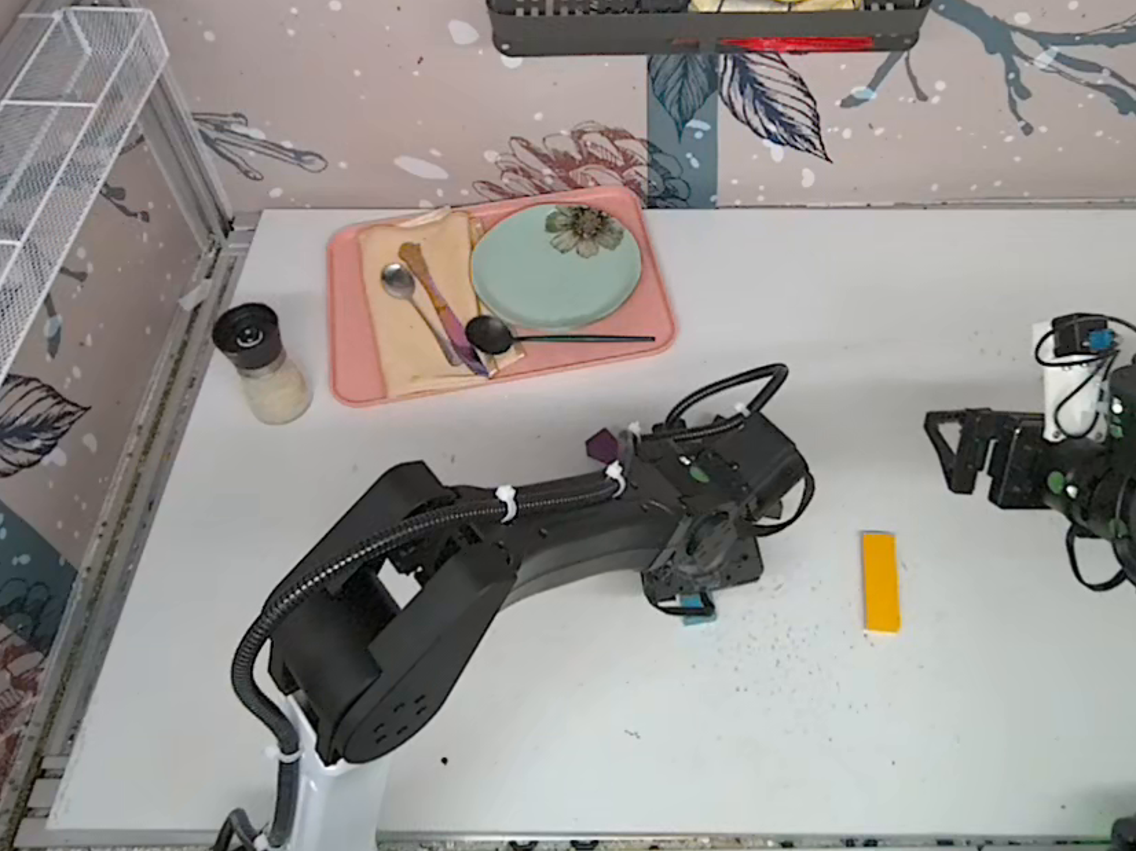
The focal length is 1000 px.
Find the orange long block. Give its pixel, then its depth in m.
(883, 560), 0.942 m
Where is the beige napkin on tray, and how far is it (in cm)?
(417, 363), 107.7 cm
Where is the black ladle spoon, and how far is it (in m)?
(483, 334), 1.090 m
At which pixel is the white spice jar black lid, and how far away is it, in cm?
(272, 384), 100.8 cm
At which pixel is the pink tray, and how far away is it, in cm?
(647, 318), 112.2 cm
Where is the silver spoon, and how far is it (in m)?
(396, 279), 1.145 m
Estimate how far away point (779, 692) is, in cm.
86.6
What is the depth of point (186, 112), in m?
1.148
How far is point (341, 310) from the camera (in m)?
1.137
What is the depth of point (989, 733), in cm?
84.6
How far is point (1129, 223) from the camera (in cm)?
125.7
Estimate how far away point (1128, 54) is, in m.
1.098
